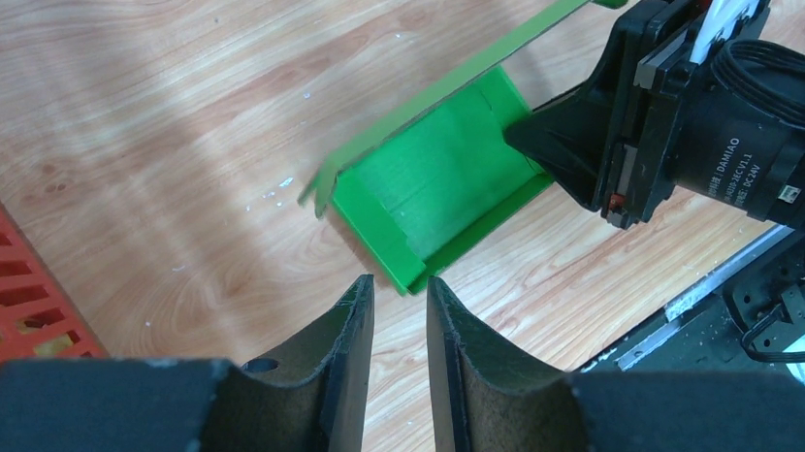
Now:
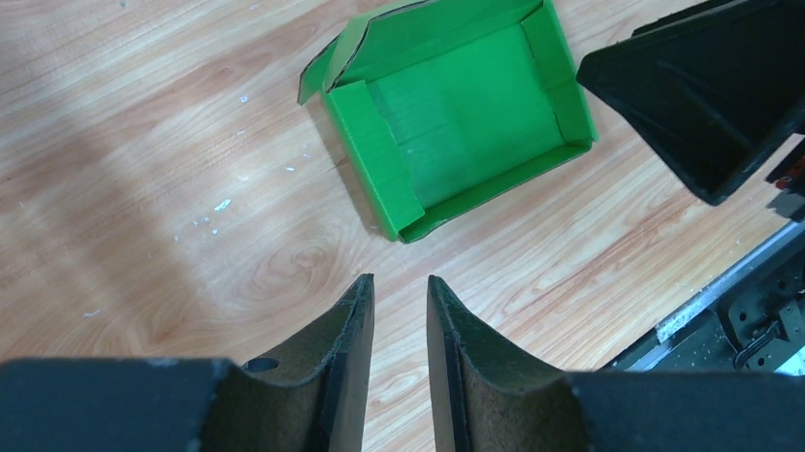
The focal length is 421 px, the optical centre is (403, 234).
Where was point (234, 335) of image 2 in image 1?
[291, 293]
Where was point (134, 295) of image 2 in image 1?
[212, 255]
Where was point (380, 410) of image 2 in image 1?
[413, 368]
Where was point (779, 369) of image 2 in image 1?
[786, 351]
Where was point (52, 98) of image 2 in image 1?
[160, 93]
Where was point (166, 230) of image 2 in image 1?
[240, 201]
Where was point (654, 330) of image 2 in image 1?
[663, 309]
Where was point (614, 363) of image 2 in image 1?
[625, 338]
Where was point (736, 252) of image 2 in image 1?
[740, 241]
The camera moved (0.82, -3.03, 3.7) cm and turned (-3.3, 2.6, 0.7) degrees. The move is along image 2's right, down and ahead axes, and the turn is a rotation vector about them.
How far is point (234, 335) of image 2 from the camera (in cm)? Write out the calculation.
In image 1: (291, 293)
Lens distortion: small
Without the rotation = (291, 293) rotated by (3.3, -2.6, -0.7) degrees = (272, 271)
Disparity in y = 271 - 335 = -64 px
Pixels from centre = 271 - 234 = 37 px
Depth = (focal length · move down - pixels from centre · move ahead) / disparity = (421 · (-3.03) - 37 · 3.7) / (-64) = (-1275.63 - 136.9) / (-64) = -1412.53 / (-64) = 22.1 cm
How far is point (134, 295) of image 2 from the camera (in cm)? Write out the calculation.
In image 1: (212, 255)
Lens distortion: small
Without the rotation = (212, 255) rotated by (3.3, -2.6, -0.7) degrees = (189, 233)
Disparity in y = 233 - 295 = -62 px
Pixels from centre = 233 - 234 = -1 px
Depth = (focal length · move down - pixels from centre · move ahead) / disparity = (421 · (-3.03) - (-1) · 3.7) / (-62) = (-1275.63 - (-3.7)) / (-62) = -1271.93 / (-62) = 20.5 cm
